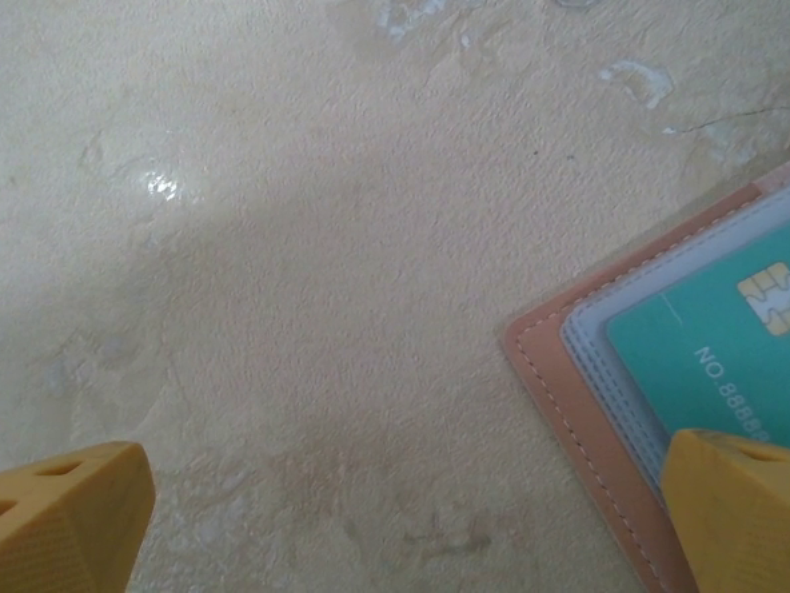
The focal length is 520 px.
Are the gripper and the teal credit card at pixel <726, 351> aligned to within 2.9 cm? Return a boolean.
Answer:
False
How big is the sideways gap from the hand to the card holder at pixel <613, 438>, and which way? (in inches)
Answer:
Right 1.6 in
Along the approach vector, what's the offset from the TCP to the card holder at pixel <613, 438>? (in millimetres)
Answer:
9 mm
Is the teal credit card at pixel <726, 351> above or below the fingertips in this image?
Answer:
Above
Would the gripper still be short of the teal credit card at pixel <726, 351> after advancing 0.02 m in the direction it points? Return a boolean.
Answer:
False
